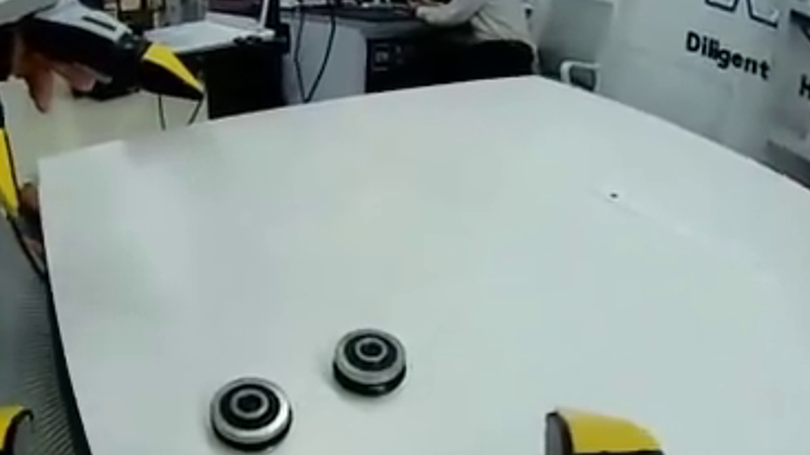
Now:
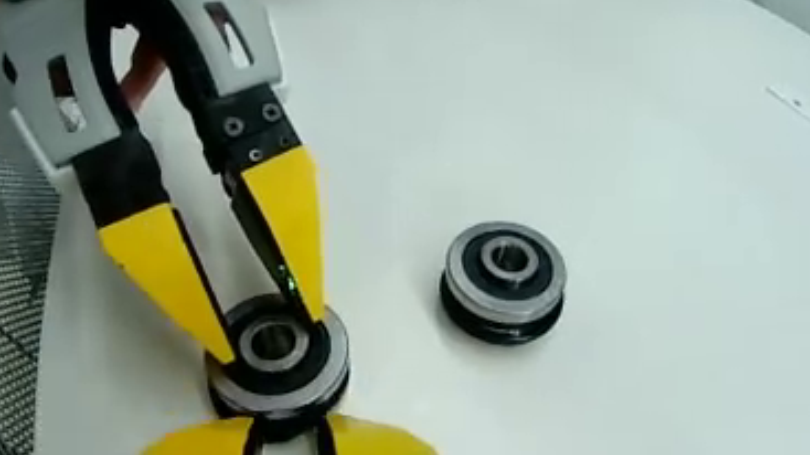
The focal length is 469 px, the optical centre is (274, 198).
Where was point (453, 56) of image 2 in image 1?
[327, 201]
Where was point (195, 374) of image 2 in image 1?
[200, 433]
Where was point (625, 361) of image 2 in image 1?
[450, 397]
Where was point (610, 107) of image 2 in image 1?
[444, 232]
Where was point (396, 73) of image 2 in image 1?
[286, 220]
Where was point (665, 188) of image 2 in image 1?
[481, 289]
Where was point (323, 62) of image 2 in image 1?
[230, 211]
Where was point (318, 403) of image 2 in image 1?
[280, 434]
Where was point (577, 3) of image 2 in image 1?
[428, 133]
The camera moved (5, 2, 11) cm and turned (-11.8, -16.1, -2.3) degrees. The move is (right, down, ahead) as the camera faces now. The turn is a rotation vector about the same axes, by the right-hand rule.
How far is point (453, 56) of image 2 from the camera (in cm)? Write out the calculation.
Same point in image 1: (327, 201)
Lens distortion: too large to triangulate
Estimated depth ~ 31.5 cm
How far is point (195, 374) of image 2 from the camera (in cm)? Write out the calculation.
Same point in image 1: (200, 433)
Lens distortion: too large to triangulate
Estimated depth ~ 14.3 cm
